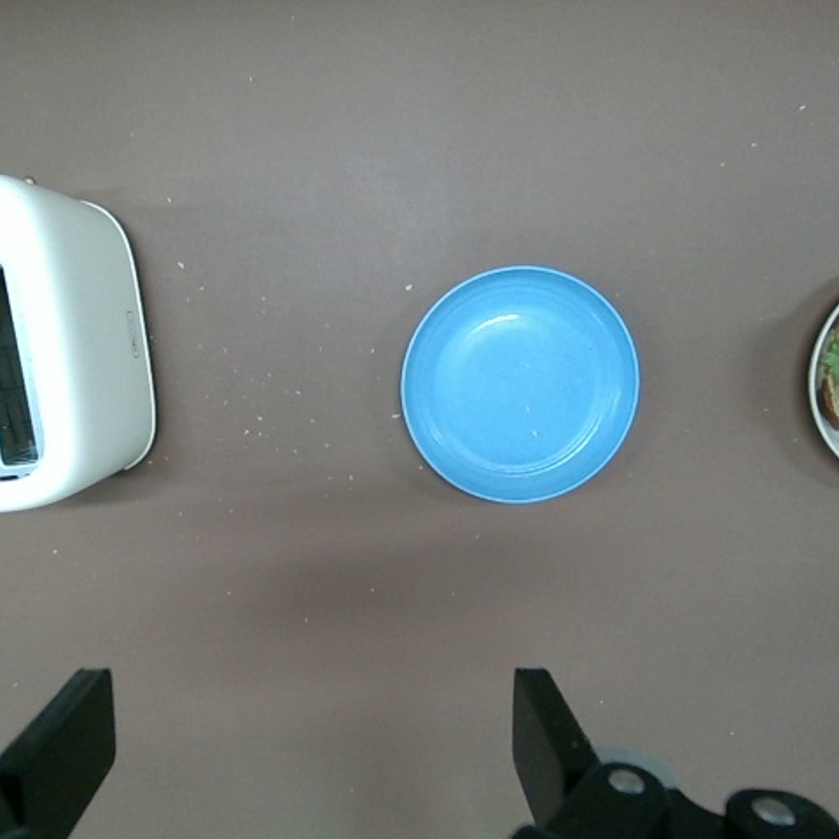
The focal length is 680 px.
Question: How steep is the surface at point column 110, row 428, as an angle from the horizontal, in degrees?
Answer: About 90 deg.

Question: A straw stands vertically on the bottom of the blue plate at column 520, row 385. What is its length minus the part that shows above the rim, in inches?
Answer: About 0.6 inches.

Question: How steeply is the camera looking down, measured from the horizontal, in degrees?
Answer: About 81 deg.

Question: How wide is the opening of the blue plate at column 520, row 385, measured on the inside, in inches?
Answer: About 7.4 inches.

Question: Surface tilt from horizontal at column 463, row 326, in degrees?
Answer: About 9 deg.

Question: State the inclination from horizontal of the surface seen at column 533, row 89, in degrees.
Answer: About 0 deg.

